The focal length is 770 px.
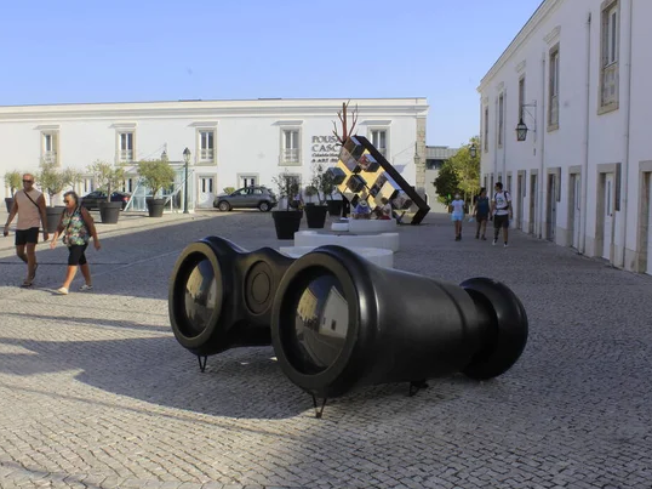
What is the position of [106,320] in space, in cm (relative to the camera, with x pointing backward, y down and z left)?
(-850, 85, 244)

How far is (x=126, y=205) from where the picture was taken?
40.1 m

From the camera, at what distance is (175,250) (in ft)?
57.6

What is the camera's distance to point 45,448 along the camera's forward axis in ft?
14.4

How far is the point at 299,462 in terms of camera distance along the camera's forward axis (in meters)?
4.21

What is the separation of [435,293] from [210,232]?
20.4 meters

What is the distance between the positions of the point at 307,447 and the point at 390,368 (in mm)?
755

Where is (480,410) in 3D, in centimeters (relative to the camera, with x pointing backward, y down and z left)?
(-516, 111, -103)

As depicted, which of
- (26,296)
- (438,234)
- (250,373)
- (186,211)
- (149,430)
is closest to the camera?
(149,430)

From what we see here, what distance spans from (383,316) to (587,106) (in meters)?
13.4

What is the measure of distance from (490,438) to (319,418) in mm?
1094

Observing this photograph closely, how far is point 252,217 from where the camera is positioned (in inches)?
1383

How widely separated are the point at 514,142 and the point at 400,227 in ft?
16.3

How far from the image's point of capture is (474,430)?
4.77m

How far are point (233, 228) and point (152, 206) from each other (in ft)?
27.5

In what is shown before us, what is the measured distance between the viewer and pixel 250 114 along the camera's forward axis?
4781 cm

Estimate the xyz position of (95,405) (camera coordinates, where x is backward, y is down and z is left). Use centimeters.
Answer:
(-527, 111, 158)

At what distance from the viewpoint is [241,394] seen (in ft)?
18.2

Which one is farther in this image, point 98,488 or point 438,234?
point 438,234

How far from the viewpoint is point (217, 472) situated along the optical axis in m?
4.06

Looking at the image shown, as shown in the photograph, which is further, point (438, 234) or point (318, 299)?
point (438, 234)

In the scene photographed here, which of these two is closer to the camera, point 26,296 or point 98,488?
point 98,488

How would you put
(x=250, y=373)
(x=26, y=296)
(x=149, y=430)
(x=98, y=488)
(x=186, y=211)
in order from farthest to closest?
(x=186, y=211) → (x=26, y=296) → (x=250, y=373) → (x=149, y=430) → (x=98, y=488)
